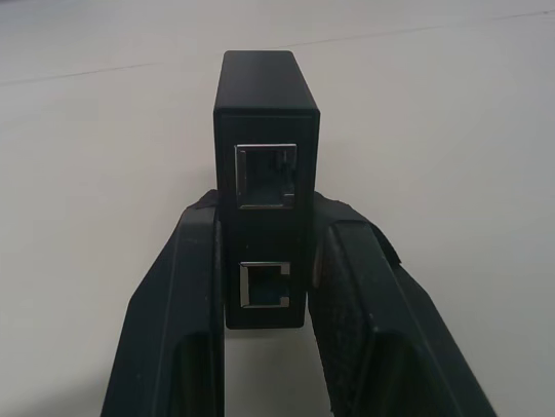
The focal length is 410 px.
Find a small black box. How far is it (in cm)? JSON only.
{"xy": [265, 109], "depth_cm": 7.7}
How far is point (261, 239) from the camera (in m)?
0.084
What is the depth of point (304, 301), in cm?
8.8
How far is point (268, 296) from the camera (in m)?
0.089
